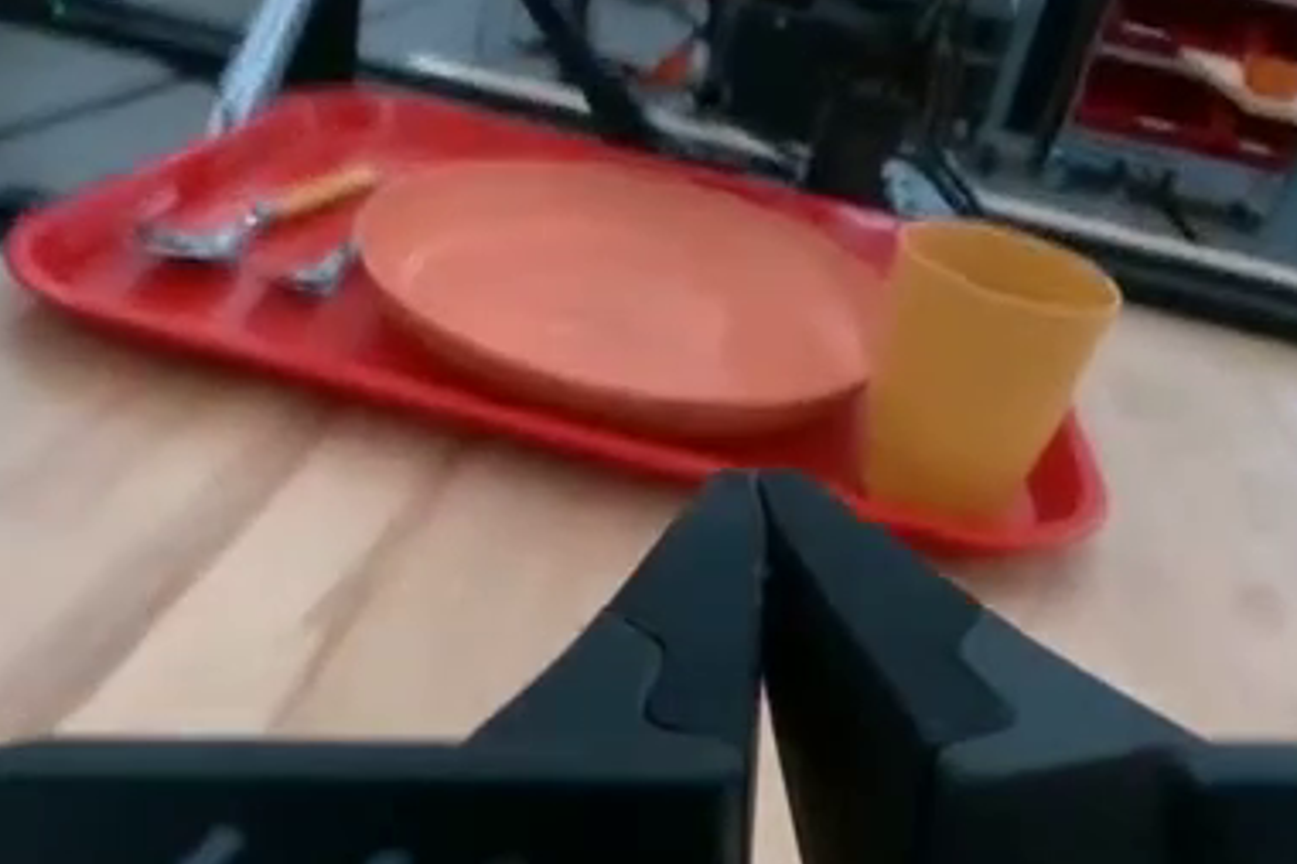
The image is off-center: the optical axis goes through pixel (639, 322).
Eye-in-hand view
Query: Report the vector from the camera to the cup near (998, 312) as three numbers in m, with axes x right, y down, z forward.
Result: 0.115, -0.003, 0.357
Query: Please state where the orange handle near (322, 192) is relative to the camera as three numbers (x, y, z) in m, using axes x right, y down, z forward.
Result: -0.164, -0.067, 0.568
